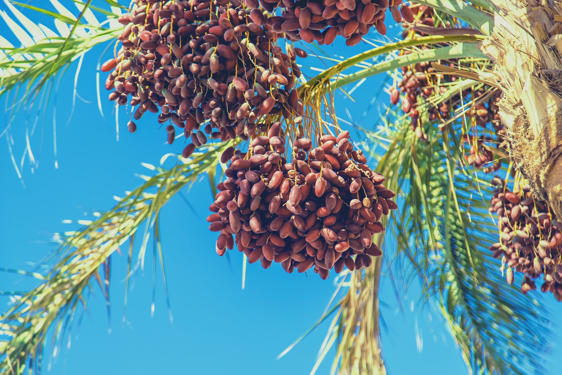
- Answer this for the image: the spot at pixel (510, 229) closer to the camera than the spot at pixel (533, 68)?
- No.
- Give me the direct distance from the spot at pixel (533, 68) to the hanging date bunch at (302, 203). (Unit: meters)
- Approximately 0.52 metres.
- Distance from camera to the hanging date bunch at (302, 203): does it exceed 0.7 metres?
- Yes.
